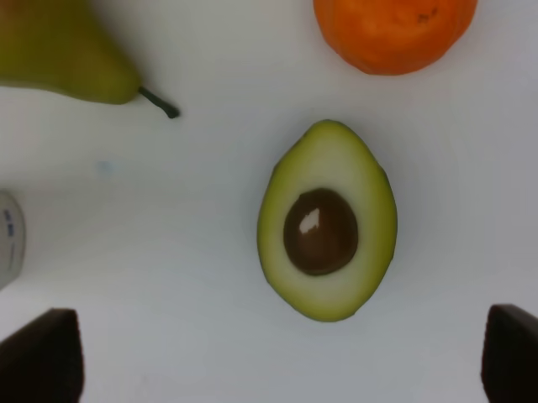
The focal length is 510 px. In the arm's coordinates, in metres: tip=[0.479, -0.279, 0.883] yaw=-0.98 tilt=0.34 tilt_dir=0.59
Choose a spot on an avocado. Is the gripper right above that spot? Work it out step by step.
Avocado: pixel (327, 220)
Spot straight below the gripper: (278, 254)
Gap right in the image: about 0.023 m
Gap up in the image: about 0.017 m
Image right, in the arm's axes = (cos(yaw), sin(yaw)) = (cos(-0.98), sin(-0.98)) = (0.557, -0.830)
Image up, in the arm's axes = (-sin(yaw), cos(yaw)) = (0.830, 0.557)
Move = gap right * image right + gap up * image up = 0.023 * (0.557, -0.830) + 0.017 * (0.830, 0.557) = (0.027, -0.010) m
Goal = tip + move = (0.479, -0.279) + (0.027, -0.010) = (0.506, -0.289) m
Distance to move = sqrt(0.027^2 + (-0.010)^2) = 0.029 m
Lined up (within 0.02 m)? 0.029 >= 0.02, so no
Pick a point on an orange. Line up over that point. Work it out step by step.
Orange: pixel (395, 29)
Spot straight below the gripper: (278, 254)
Gap right in the image: about 0.051 m
Gap up in the image: about 0.099 m
Image right, in the arm's axes = (cos(yaw), sin(yaw)) = (cos(-0.98), sin(-0.98)) = (0.557, -0.830)
Image up, in the arm's axes = (-sin(yaw), cos(yaw)) = (0.830, 0.557)
Move = gap right * image right + gap up * image up = 0.051 * (0.557, -0.830) + 0.099 * (0.830, 0.557) = (0.111, 0.013) m
Goal = tip + move = (0.479, -0.279) + (0.111, 0.013) = (0.590, -0.266) m
Distance to move = sqrt(0.111^2 + 0.013^2) = 0.112 m
Lined up to begin with (within 0.02 m)? 0.112 >= 0.02, so no
